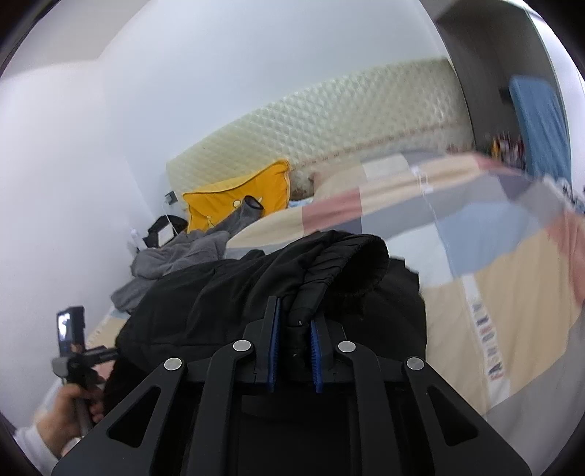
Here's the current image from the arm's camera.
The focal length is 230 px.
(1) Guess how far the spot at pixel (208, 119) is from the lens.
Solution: It's 110.4 cm away.
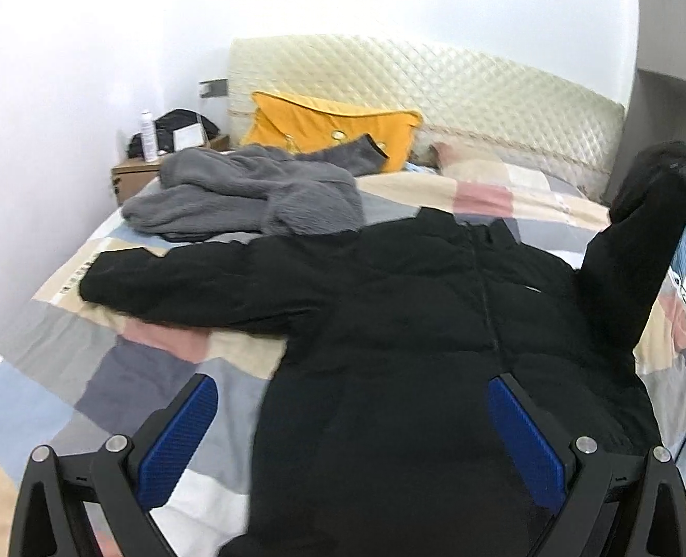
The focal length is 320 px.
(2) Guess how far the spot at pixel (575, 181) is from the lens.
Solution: It's 108.4 cm away.
